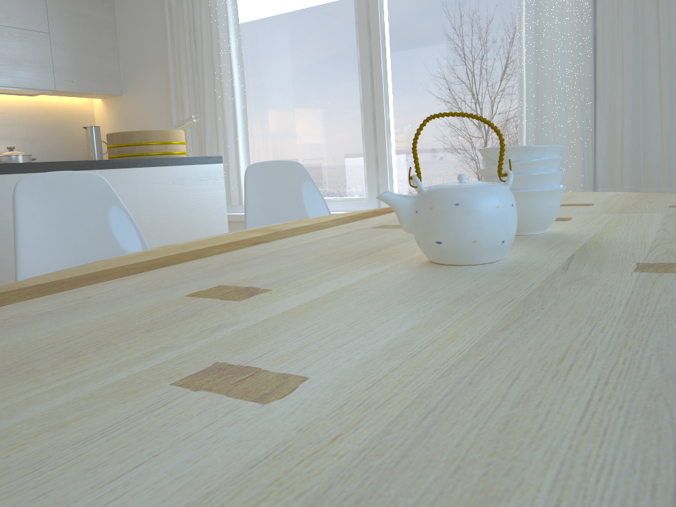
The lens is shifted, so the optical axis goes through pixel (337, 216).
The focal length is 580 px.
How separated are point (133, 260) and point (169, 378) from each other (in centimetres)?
66

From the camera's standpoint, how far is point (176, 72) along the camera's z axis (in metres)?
4.44

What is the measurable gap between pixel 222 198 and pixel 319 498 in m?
2.82

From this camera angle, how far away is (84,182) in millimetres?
1562

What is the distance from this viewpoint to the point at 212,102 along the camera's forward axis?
4246mm

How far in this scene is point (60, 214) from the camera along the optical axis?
1.49 m

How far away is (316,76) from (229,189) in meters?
1.02

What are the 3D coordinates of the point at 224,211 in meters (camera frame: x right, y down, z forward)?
(-0.59, -0.03, 3.03)

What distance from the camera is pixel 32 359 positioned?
0.50m

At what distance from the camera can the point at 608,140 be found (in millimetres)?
2926

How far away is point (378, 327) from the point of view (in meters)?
0.53

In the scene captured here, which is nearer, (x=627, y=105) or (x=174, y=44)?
(x=627, y=105)

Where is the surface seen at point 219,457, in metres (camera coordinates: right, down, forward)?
(-0.06, 0.13, 0.31)

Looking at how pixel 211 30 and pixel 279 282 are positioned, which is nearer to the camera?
pixel 279 282

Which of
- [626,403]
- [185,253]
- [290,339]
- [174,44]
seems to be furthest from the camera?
[174,44]

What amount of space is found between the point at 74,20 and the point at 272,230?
396 centimetres

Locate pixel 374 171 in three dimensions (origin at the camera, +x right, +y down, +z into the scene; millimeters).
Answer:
(238, -290, 3793)

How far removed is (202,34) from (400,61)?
152 centimetres

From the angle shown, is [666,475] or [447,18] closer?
[666,475]

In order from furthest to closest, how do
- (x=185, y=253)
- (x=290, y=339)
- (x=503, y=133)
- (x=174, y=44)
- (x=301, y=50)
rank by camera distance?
(x=174, y=44), (x=301, y=50), (x=503, y=133), (x=185, y=253), (x=290, y=339)

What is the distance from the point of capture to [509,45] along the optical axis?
3.29m

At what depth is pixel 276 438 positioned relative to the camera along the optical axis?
0.32 meters

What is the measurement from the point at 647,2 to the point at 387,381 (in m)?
3.01
